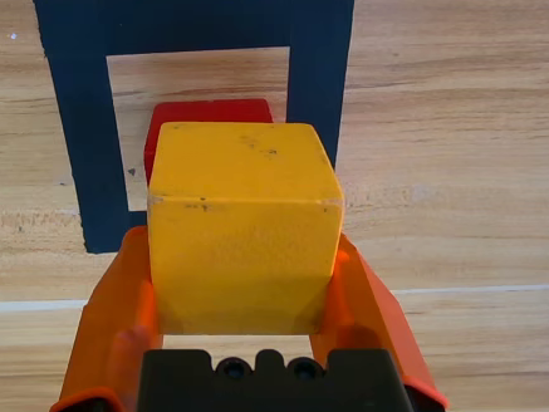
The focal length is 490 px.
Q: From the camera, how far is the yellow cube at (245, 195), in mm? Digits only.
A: 107
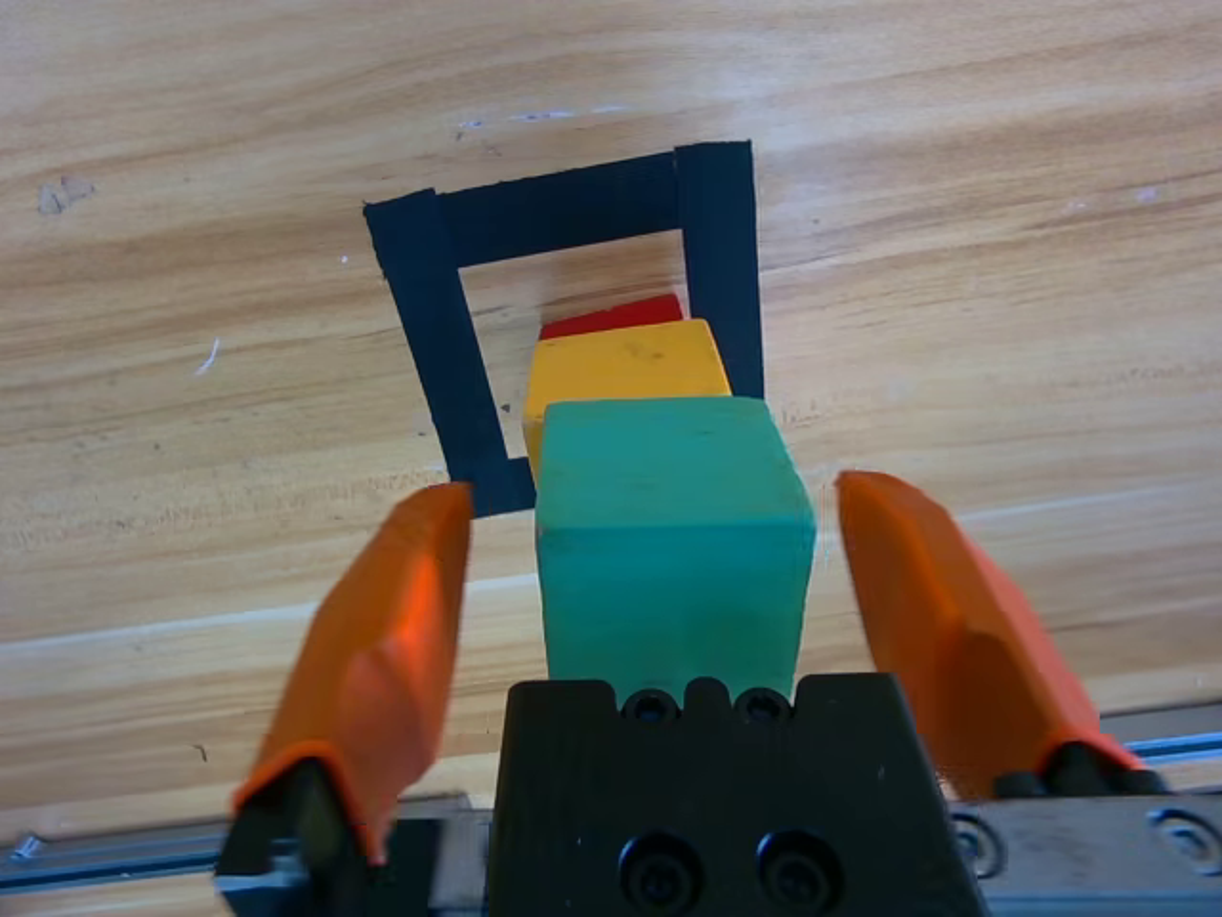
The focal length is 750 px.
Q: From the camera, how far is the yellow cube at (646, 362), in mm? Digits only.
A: 167
